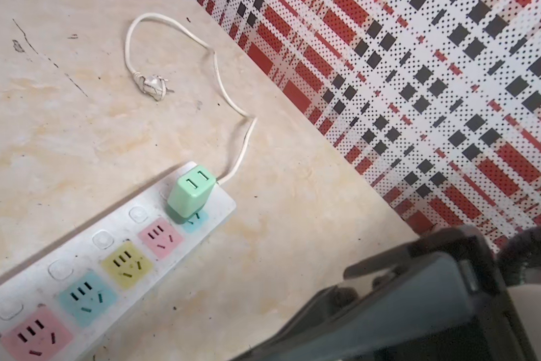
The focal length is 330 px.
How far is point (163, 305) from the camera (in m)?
0.325
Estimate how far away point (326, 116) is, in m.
0.690
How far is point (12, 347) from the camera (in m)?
0.232
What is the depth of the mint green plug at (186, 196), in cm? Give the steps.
Real size ≈ 5.0 cm
Edges: (174, 210), (209, 172)
Size in the image = √((209 − 174)² + (210 − 172)²) = 52 px
Depth = focal length × real size ÷ size in the image = 330 × 5.0 ÷ 52 = 31.7 cm
